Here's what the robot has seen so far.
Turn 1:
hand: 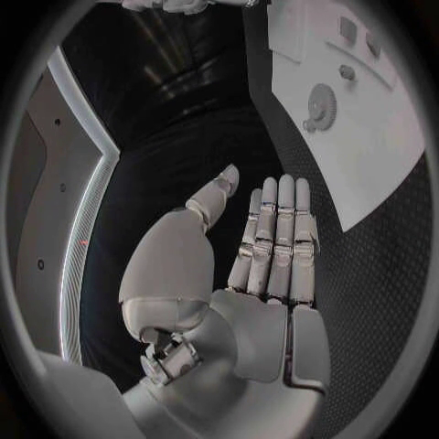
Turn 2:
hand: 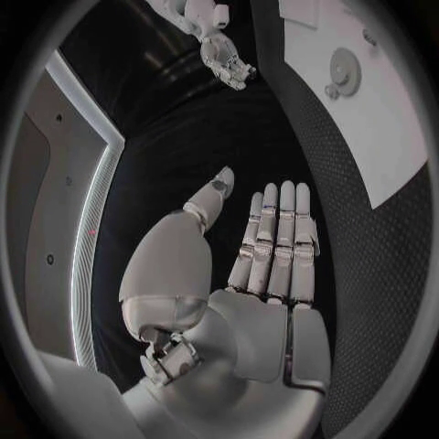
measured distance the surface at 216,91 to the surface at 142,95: 815 millimetres
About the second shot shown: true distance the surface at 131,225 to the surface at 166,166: 509 millimetres
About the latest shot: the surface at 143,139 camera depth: 1229 millimetres
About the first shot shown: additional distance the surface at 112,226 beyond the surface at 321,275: 730 millimetres
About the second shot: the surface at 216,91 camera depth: 1055 millimetres
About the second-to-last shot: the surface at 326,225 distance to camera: 191 millimetres
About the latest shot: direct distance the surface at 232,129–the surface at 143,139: 1120 millimetres
